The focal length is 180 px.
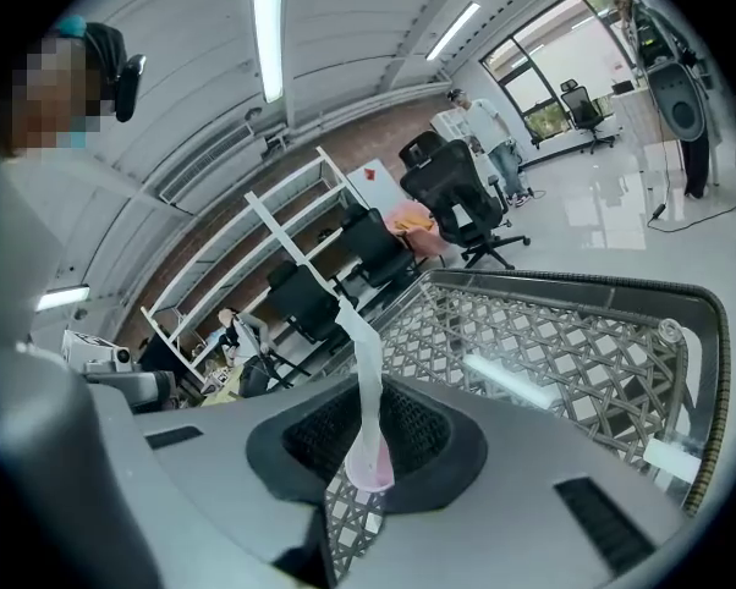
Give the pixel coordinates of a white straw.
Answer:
(366, 380)

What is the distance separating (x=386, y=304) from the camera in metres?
2.10

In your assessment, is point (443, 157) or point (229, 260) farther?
point (229, 260)

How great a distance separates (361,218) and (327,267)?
3.228 feet

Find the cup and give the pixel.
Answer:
(374,469)

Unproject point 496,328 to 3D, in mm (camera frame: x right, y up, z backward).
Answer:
(206, -55, -259)

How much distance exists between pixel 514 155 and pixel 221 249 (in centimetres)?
393.6

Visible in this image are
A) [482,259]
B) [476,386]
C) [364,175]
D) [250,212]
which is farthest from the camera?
[364,175]

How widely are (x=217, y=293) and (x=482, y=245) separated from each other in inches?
115.12

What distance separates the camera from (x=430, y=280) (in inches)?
20.55

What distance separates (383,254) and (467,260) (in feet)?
2.91

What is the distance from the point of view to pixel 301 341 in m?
2.41

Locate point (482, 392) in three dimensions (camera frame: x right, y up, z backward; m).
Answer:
(0.148, -0.130, -0.203)

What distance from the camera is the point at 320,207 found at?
223.0 cm

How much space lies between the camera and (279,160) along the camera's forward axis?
2.31 m

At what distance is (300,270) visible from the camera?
6.437ft

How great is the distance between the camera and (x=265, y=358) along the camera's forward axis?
154.4cm

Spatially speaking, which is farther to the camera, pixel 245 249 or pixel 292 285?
pixel 245 249

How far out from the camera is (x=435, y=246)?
1719 millimetres
